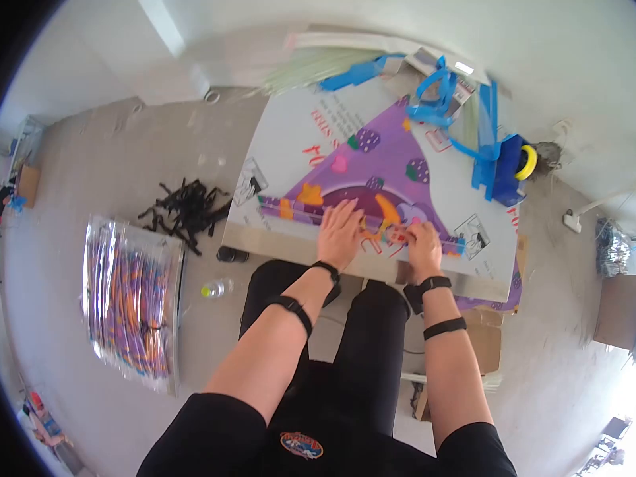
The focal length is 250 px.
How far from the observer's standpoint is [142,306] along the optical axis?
816 millimetres

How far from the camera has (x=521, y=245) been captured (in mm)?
831

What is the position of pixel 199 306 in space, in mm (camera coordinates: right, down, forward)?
(-527, 288, 954)

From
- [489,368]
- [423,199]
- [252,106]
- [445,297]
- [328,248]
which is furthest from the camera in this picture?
[252,106]

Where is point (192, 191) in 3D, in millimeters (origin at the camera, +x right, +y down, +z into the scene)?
(-553, -205, 955)

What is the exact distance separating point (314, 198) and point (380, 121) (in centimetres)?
26.6

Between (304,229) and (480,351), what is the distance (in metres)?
1.01

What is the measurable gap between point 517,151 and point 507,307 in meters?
0.73

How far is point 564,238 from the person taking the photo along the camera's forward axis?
922mm

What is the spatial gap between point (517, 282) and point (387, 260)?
754mm

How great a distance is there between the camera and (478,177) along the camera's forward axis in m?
0.55

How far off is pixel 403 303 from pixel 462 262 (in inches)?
7.79

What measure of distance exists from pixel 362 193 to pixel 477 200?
325 millimetres

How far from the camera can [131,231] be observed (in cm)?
85.0

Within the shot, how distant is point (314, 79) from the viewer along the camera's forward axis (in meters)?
0.58

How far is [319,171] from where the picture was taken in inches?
22.13

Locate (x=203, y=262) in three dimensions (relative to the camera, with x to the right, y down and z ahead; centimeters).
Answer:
(-50.4, 10.2, 98.3)

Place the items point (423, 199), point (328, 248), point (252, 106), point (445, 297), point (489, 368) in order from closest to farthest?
point (445, 297) → point (328, 248) → point (423, 199) → point (489, 368) → point (252, 106)

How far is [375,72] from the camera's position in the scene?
0.58 meters

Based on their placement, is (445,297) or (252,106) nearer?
(445,297)

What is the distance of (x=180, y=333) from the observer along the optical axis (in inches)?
36.57

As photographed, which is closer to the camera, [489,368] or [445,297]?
[445,297]

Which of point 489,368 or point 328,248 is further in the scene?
point 489,368
